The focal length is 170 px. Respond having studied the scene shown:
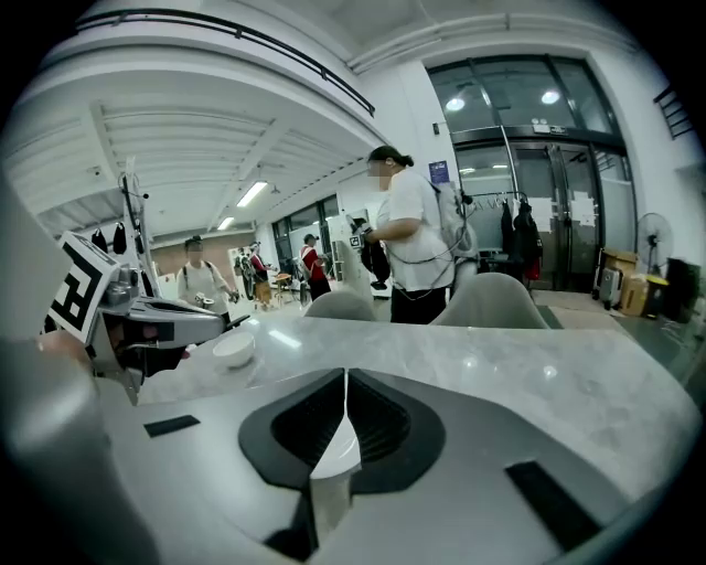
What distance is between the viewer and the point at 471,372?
0.717 feet

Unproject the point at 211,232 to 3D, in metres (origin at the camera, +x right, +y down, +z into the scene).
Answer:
(-4.238, -1.714, 4.147)

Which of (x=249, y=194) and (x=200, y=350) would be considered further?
(x=249, y=194)

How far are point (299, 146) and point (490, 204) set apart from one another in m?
3.064

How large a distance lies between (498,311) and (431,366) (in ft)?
1.640

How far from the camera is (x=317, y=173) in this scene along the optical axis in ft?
10.335

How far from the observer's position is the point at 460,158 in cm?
209.1

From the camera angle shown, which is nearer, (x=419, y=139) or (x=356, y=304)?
(x=356, y=304)

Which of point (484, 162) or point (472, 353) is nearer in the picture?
point (472, 353)

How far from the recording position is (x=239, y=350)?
11.99 inches

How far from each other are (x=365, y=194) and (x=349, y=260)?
1.389 metres

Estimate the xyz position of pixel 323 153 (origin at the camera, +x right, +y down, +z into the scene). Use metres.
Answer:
(-0.431, -2.321, 2.419)

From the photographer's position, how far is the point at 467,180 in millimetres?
2156

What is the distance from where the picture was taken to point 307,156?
94.13 inches

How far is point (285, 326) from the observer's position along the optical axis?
0.512 meters

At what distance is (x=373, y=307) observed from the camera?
492 millimetres

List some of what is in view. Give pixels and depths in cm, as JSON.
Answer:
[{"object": "small white dish", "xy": [234, 349], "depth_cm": 32.6}]

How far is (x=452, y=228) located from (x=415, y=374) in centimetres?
73.1
